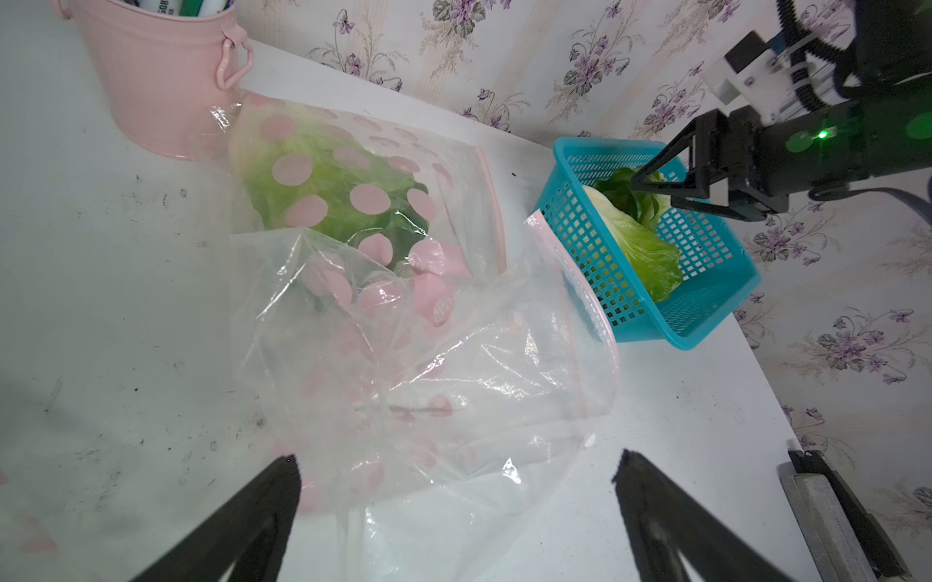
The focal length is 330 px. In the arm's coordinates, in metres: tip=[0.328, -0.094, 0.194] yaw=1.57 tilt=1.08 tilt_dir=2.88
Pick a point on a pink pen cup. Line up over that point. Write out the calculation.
Pink pen cup: at (163, 59)
Going straight down, the gripper lands at: (349, 490)
Offset right in the image ≈ -0.176 m
Offset up in the image ≈ 0.227 m
Image right, in the arm's axes = (cos(yaw), sin(yaw)) = (cos(1.57), sin(1.57)) = (0.001, 1.000)
Image up, in the arm's axes = (-sin(yaw), cos(yaw)) = (-1.000, 0.001)
Move = offset right · image right + offset up · image up = -0.176 · (0.001, 1.000) + 0.227 · (-1.000, 0.001) = (-0.227, -0.176) m
Target = tip + move = (0.328, -0.094) + (-0.227, -0.176) = (0.101, -0.270) m
Length of the move = √((-0.227)² + (-0.176)²) = 0.287 m
Already lined up (within 0.02 m)? 0.287 ≥ 0.02, so no
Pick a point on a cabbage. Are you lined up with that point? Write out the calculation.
Cabbage: at (652, 255)
Going straight down, the gripper lands at: (349, 490)
Offset right in the image ≈ 0.305 m
Offset up in the image ≈ 0.233 m
Image right, in the arm's axes = (cos(yaw), sin(yaw)) = (cos(1.57), sin(1.57)) = (0.001, 1.000)
Image up, in the arm's axes = (-sin(yaw), cos(yaw)) = (-1.000, 0.001)
Move = offset right · image right + offset up · image up = 0.305 · (0.001, 1.000) + 0.233 · (-1.000, 0.001) = (-0.233, 0.305) m
Target = tip + move = (0.328, -0.094) + (-0.233, 0.305) = (0.095, 0.211) m
Length of the move = √((-0.233)² + 0.305²) = 0.384 m
Lined up (within 0.02 m)? 0.384 ≥ 0.02, so no
